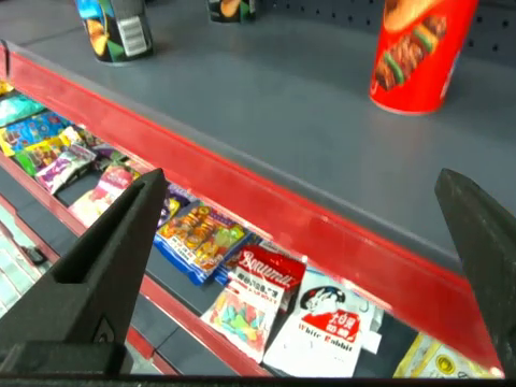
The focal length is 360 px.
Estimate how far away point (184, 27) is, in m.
0.476
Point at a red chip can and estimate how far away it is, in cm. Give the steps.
Location: (425, 28)
Endpoints: (378, 46), (455, 60)
Size in the image = √((455 − 378)² + (60 − 46)²) = 78 px
True size ≈ 5.9 cm
Depth = focal length × true size ÷ size in the image = 360 × 5.9 ÷ 78 = 27.2 cm
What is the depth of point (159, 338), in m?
0.999
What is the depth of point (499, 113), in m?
0.316
